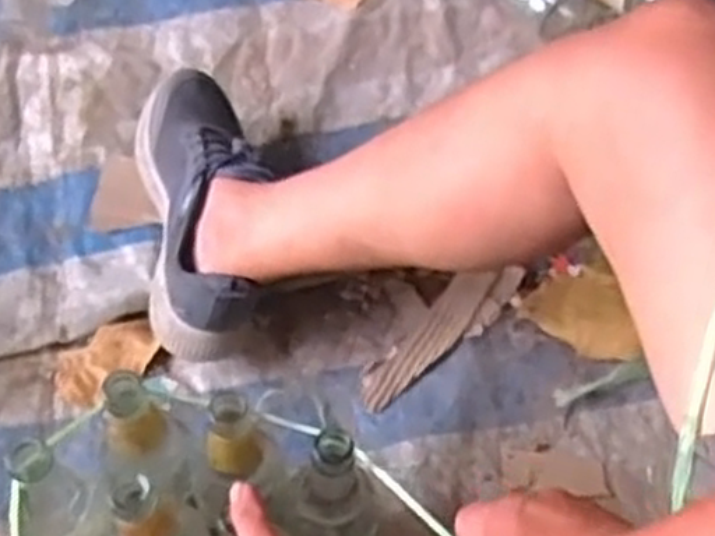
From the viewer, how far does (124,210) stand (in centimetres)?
99.0

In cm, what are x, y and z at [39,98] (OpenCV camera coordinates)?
(-32.7, -17.5, 107.0)

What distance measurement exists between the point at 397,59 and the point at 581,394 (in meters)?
0.405

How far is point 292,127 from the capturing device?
3.420 feet

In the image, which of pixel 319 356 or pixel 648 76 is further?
pixel 319 356

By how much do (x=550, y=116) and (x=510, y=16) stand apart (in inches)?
21.15

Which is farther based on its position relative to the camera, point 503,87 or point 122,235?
point 122,235

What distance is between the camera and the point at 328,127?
1.049m

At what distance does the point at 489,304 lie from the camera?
941 mm

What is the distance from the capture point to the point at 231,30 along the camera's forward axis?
112.0 cm

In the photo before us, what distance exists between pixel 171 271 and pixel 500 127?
0.350m

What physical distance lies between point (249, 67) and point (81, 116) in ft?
0.584

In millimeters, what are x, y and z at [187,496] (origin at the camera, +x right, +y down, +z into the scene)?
(-120, 161, 736)

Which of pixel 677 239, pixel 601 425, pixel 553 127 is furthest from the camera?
pixel 601 425

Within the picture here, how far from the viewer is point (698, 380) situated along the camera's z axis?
0.518 m

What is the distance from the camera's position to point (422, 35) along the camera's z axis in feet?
3.630

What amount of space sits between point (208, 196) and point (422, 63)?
0.329 metres

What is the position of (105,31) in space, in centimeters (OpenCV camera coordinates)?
(-27.1, -25.5, 111.6)

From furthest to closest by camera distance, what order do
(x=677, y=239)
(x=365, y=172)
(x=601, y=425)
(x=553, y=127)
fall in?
(x=601, y=425) → (x=365, y=172) → (x=553, y=127) → (x=677, y=239)

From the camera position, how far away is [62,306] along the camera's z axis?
94.3 centimetres

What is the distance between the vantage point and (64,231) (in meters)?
0.980

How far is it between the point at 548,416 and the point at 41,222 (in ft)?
1.647
